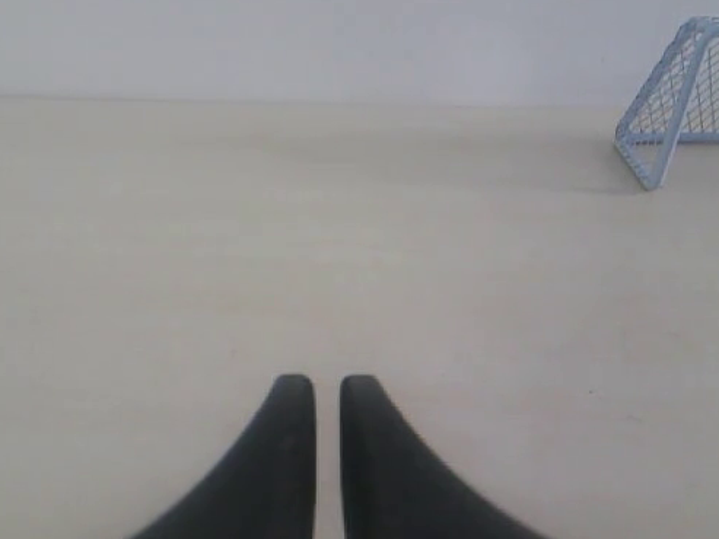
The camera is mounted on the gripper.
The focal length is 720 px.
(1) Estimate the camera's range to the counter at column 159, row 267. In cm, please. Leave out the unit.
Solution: 45.3
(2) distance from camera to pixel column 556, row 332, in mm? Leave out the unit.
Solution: 413
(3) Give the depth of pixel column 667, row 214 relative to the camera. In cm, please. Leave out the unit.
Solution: 52.4
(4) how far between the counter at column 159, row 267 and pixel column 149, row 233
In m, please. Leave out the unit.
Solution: 0.043
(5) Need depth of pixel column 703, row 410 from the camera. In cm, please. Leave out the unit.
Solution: 36.8
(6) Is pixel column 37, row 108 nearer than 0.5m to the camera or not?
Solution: no
